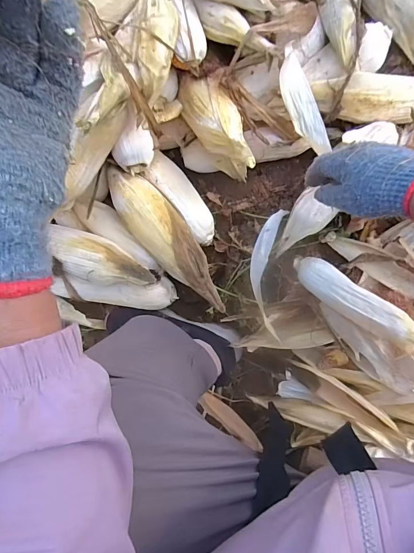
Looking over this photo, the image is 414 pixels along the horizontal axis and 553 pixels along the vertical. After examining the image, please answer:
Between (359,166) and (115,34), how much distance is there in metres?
0.357

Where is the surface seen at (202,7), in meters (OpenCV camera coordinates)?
(-0.007, -0.386, 0.519)

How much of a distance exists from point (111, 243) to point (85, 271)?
6.2cm

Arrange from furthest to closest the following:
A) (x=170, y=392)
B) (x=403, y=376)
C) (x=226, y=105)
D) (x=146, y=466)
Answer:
(x=403, y=376), (x=226, y=105), (x=170, y=392), (x=146, y=466)

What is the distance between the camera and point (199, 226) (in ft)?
2.004

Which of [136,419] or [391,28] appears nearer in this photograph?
[136,419]

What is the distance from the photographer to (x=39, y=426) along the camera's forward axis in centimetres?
15.3

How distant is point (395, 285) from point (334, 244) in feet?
0.377

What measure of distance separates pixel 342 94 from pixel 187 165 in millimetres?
267

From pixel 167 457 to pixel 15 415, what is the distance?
0.187 metres

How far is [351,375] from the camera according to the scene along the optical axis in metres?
0.628

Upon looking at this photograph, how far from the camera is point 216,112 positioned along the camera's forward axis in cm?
53.2

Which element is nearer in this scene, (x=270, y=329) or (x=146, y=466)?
(x=146, y=466)

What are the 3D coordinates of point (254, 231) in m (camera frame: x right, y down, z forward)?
(0.084, -0.080, 0.644)

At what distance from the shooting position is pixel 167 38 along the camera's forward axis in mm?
481

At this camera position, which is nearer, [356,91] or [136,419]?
[136,419]

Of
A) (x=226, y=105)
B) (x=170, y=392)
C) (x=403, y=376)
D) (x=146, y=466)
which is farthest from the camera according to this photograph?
(x=403, y=376)

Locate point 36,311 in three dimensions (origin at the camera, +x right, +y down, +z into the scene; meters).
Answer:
(-0.078, 0.016, 0.166)

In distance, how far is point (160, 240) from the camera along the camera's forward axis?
57.2cm

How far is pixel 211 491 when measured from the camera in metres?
0.316

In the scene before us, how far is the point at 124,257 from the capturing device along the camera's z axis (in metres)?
0.581

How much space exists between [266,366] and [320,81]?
0.491 metres

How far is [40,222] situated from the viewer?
163 mm
